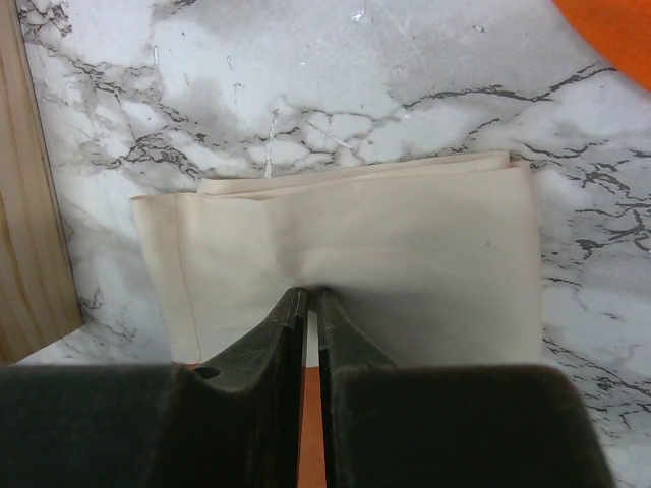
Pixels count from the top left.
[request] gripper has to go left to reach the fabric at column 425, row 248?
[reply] No
